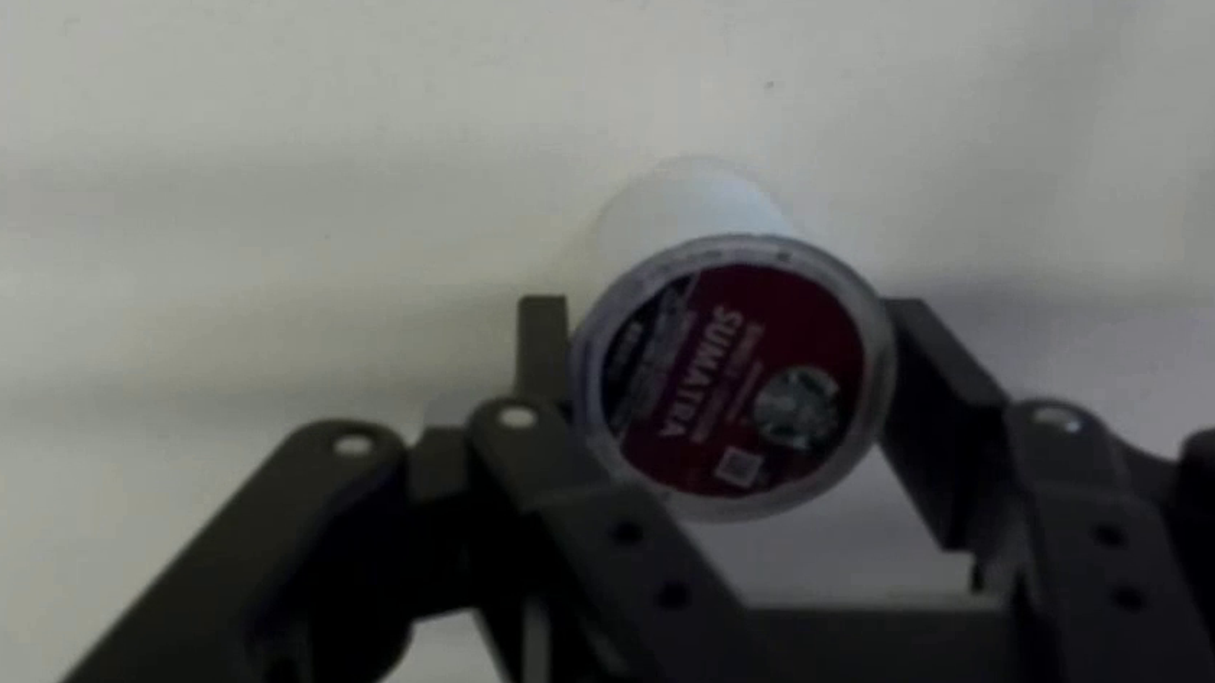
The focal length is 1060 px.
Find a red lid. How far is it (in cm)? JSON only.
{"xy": [711, 418], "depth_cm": 16.3}
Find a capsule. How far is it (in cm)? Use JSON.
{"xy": [725, 353], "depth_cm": 15.9}
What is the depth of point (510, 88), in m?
0.193
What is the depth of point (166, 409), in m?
0.225
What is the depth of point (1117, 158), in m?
0.195
